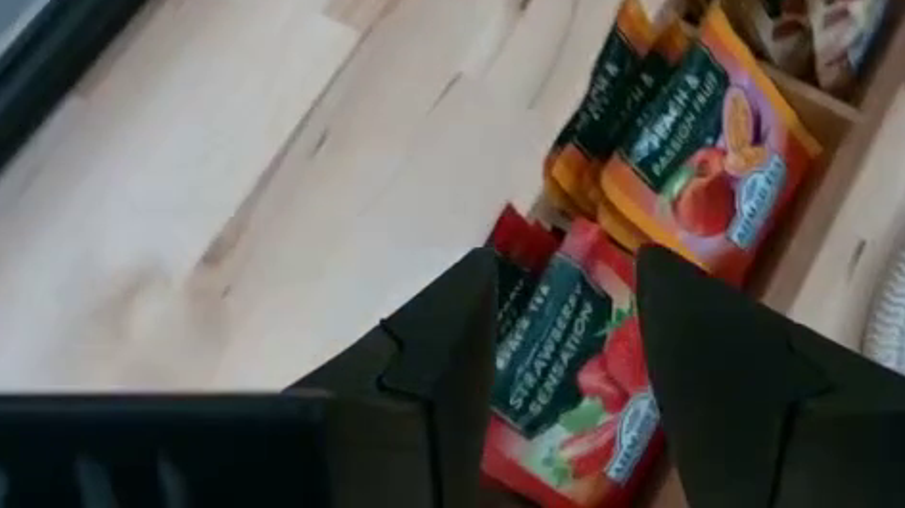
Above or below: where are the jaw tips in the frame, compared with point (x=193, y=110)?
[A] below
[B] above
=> A
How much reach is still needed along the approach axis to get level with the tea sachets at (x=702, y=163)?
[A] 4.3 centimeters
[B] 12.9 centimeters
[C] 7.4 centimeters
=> C
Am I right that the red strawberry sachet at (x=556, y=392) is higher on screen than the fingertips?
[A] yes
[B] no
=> B
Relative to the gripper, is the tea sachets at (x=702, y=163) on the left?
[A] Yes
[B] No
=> B
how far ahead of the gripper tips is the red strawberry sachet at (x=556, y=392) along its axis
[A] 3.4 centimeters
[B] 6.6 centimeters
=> A
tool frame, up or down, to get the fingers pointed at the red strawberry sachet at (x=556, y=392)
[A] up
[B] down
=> B
